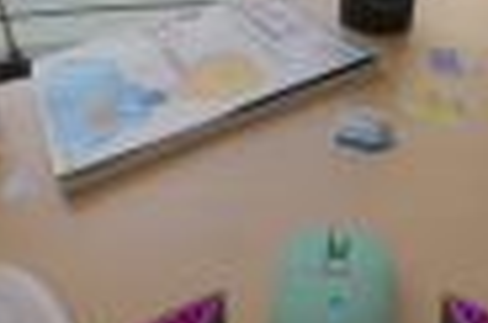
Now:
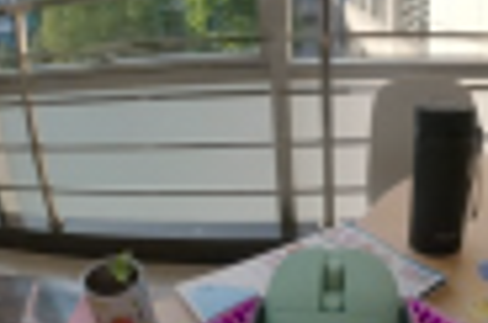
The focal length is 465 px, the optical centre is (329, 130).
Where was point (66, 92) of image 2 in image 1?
out of view
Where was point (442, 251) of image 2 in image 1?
[384, 30]
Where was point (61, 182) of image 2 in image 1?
[18, 7]
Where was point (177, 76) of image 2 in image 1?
out of view
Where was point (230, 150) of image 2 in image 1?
out of view
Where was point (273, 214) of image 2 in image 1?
hidden
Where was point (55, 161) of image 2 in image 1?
out of view
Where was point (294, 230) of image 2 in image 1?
hidden
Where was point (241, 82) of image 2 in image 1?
out of view
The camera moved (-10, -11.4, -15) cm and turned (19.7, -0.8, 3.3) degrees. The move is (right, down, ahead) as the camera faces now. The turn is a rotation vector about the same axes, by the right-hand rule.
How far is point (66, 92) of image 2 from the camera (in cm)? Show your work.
In image 1: out of view, so can't triangulate
Estimated depth ~ 178.1 cm
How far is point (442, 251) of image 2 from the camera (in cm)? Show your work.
In image 1: (384, 30)
Lens distortion: too large to triangulate
Estimated depth ~ 62.3 cm
